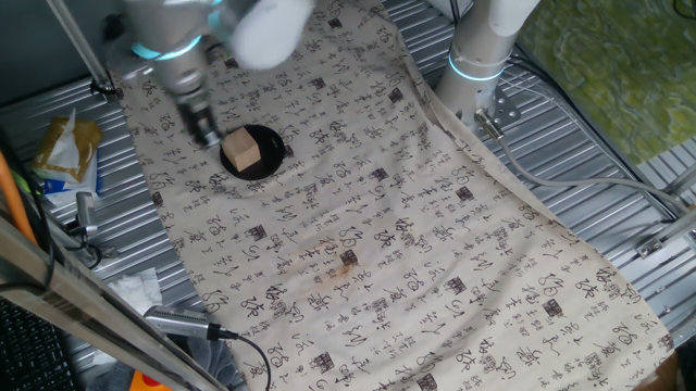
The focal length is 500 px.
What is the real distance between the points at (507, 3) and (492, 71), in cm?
19.4
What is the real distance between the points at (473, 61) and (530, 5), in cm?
15.6
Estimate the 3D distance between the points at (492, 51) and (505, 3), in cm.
13.3
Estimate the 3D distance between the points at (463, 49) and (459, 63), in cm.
4.1
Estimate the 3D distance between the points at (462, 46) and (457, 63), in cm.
5.1
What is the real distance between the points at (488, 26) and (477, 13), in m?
0.03
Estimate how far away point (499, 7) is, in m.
0.89
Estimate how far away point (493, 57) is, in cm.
101.9
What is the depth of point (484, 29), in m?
0.96
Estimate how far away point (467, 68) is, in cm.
106.3
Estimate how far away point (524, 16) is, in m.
0.95
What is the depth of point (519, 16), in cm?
93.2
